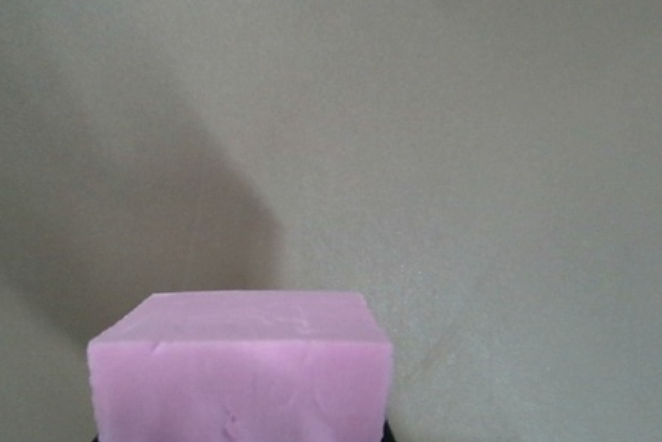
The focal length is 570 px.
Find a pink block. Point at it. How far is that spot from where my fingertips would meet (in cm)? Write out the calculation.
Where the fingertips would meet: at (252, 440), depth ≈ 16.4 cm
Pink block: at (242, 401), depth ≈ 11.8 cm
Forward = object depth - fingertip depth = 11.8 - 16.4 = -4.6 cm
Right of the fingertips ≈ 0.1 cm
Down from the fingertips ≈ -2.6 cm
Distance = √(forward² + right² + down²) = √((-4.6)² + 0.1² + (-2.6)²) = 5.3 cm
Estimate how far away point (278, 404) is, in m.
0.118
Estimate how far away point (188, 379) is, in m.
0.116
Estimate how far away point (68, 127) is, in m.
0.196
